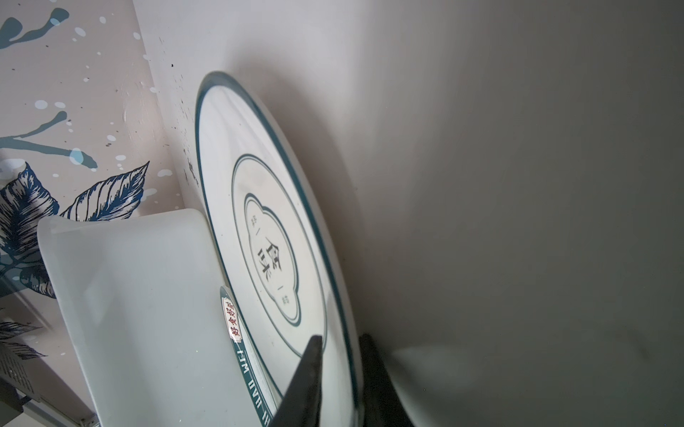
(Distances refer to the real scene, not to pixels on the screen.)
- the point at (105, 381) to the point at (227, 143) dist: 275 millimetres.
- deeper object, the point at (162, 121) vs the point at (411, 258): The point at (162, 121).
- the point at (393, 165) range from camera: 63 millimetres.
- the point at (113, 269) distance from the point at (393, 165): 330 millimetres.
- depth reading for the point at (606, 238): 36 millimetres.
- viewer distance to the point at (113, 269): 257 millimetres.
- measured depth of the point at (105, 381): 234 millimetres.
